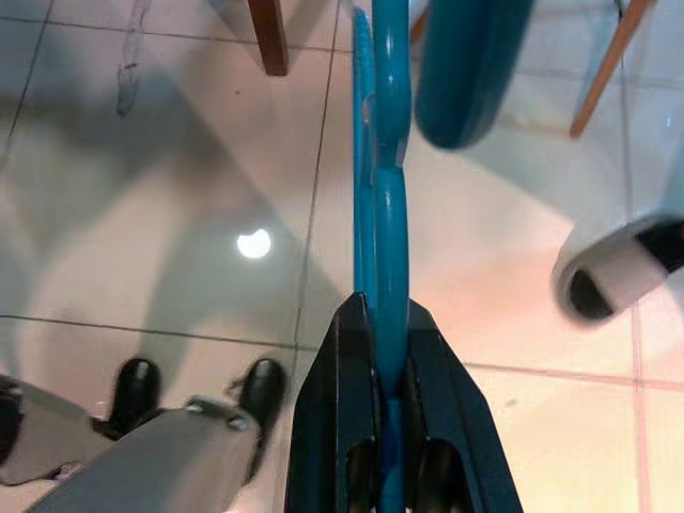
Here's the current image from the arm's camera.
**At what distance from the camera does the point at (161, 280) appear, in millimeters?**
724

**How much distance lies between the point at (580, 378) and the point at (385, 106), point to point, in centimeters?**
75.5

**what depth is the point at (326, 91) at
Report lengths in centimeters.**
80.4

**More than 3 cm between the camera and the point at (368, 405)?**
Yes

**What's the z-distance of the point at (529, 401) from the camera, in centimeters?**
68.6

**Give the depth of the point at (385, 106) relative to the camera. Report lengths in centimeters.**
7.4

